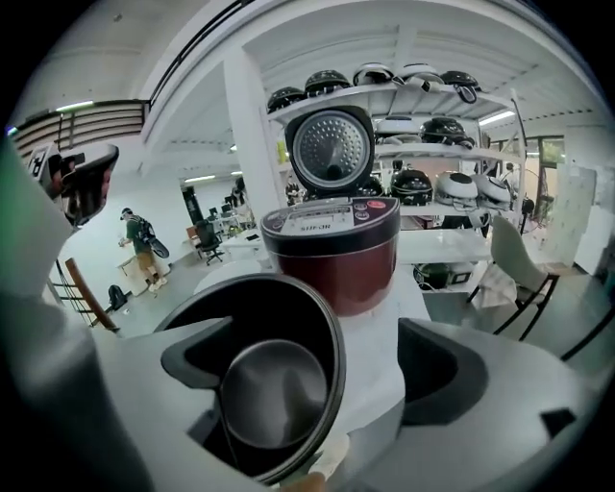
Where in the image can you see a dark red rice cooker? (x=332, y=254)
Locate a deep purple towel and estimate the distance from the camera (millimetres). No deep purple towel in view, so I can't say.
